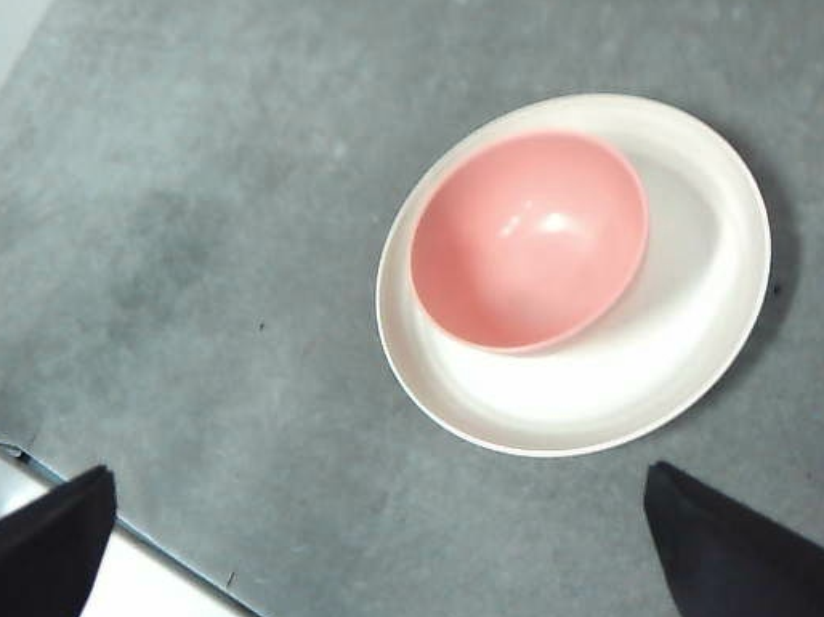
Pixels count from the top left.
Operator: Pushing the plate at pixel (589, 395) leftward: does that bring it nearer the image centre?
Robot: yes
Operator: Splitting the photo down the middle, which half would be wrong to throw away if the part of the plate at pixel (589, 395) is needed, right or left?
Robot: right
